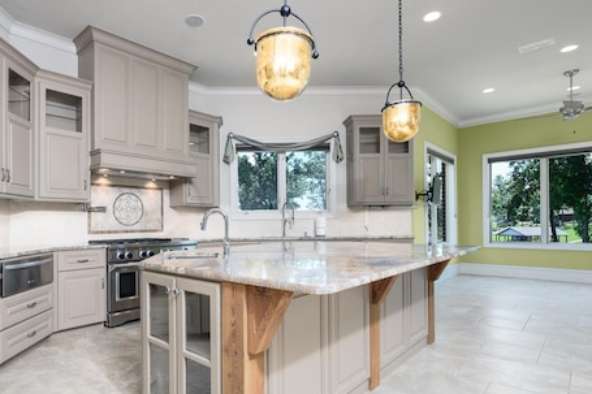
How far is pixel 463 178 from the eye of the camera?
715 cm

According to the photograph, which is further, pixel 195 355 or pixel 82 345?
pixel 82 345

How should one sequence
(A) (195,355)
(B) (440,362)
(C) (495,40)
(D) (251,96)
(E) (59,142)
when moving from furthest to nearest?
(D) (251,96)
(C) (495,40)
(E) (59,142)
(B) (440,362)
(A) (195,355)

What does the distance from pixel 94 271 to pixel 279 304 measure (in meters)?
2.75

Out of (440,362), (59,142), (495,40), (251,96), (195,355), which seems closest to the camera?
(195,355)

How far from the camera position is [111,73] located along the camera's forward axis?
3.49 m

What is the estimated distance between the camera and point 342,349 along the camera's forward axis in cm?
191

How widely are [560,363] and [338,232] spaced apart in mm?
2836

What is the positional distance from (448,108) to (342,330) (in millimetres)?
5548

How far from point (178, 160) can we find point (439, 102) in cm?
439

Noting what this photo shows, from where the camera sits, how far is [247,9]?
10.8 feet

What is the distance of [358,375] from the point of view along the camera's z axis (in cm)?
203

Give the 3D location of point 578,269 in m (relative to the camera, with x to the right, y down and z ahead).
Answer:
(4.69, 1.25, 6.10)

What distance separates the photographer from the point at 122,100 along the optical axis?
139 inches

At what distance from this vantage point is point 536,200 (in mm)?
6620

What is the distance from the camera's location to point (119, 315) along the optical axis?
10.8ft

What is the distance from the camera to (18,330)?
7.97ft

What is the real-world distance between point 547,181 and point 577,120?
1.06 m

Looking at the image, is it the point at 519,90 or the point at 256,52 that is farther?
the point at 519,90

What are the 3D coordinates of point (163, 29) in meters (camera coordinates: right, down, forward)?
(-1.33, -1.65, 3.48)

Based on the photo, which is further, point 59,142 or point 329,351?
point 59,142

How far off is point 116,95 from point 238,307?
308 cm

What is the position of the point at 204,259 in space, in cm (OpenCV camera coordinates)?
(-50, 34, 182)
